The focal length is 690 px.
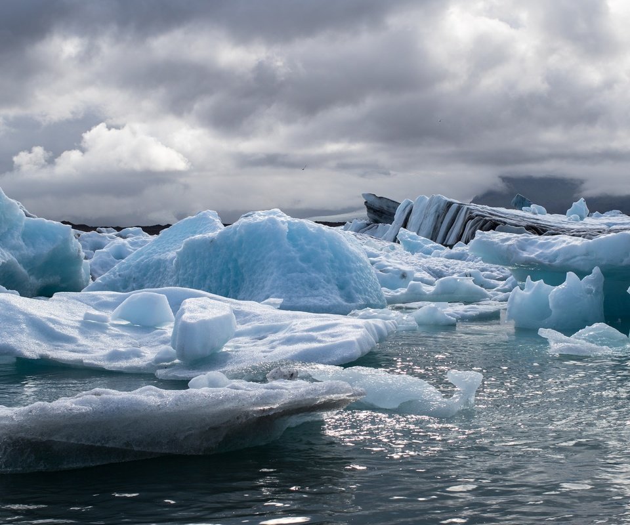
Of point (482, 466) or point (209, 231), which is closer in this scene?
point (482, 466)

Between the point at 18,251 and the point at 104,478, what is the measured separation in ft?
29.8

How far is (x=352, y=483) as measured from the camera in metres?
3.18

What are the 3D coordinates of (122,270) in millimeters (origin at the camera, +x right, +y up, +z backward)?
(-3506, -149, -12570)

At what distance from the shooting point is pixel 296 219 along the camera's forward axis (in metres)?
11.8

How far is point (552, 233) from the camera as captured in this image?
70.0ft

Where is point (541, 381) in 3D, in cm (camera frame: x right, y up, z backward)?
(182, -96, -555)

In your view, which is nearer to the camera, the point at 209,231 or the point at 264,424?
the point at 264,424

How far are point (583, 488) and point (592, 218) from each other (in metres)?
29.5

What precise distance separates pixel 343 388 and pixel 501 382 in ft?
6.48

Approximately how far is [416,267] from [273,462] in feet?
49.8

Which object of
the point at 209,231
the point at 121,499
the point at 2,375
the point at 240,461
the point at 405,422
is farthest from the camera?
the point at 209,231

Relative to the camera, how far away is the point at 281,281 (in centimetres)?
1075

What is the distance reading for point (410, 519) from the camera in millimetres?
2781

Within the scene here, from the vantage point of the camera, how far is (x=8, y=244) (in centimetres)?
1139

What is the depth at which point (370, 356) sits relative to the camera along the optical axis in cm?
683

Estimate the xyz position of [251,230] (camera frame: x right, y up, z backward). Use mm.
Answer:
(-1065, 541, -11500)

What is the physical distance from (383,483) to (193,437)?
104 centimetres

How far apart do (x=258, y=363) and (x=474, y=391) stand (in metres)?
1.89

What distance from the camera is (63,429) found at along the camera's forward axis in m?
3.41

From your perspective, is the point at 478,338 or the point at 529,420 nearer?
the point at 529,420

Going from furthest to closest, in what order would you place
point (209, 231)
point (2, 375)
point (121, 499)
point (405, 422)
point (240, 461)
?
point (209, 231), point (2, 375), point (405, 422), point (240, 461), point (121, 499)

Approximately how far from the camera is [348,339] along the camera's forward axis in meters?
6.30
